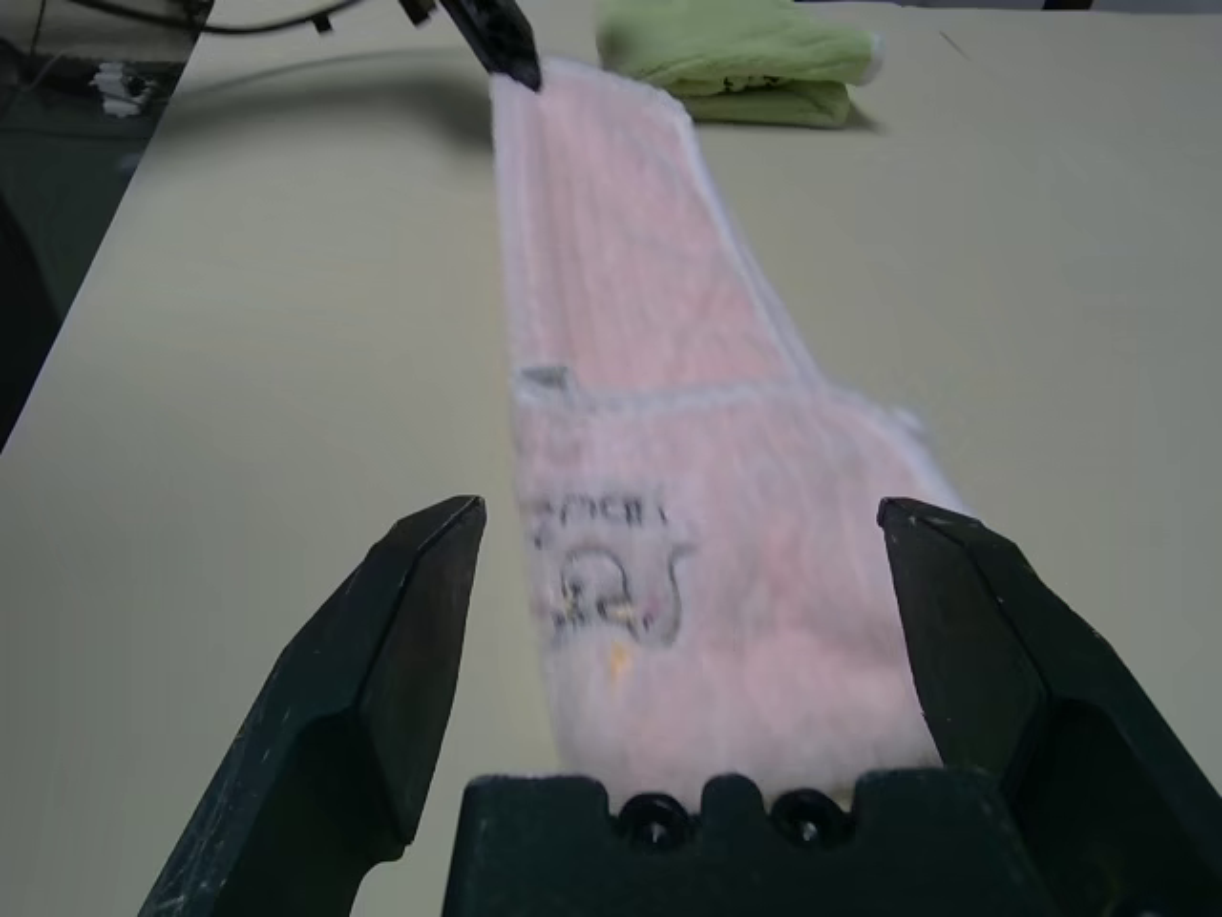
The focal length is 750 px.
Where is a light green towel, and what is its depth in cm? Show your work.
Location: (760, 62)
Edges: (599, 50), (875, 68)
Apparent span = √((875 - 599)² + (68 - 50)²) = 277 px
Actual span ≈ 18.2 cm
Distance = focal length × actual span / apparent span = 750 × 18.2 / 277 = 49.3 cm
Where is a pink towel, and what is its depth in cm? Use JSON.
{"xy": [701, 478], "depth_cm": 23.3}
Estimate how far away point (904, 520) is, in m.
0.114
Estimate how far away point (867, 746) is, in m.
0.178
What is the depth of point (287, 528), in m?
0.213
